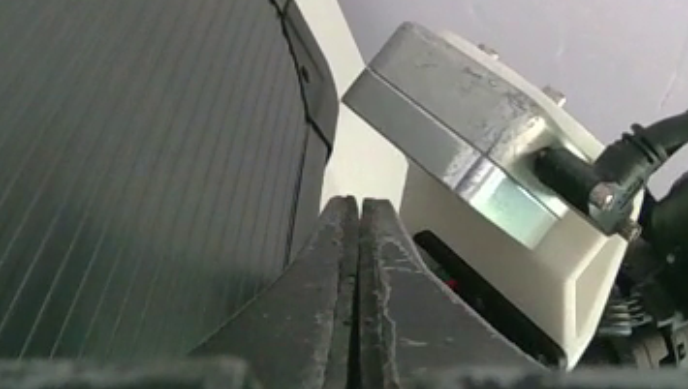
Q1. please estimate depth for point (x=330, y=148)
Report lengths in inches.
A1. Its depth is about 19.8 inches.

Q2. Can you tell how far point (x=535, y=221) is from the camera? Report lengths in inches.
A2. Somewhere near 7.3 inches.

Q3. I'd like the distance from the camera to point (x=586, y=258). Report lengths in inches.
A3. 7.3 inches.

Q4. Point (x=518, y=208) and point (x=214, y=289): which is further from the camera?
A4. Point (x=214, y=289) is further away.

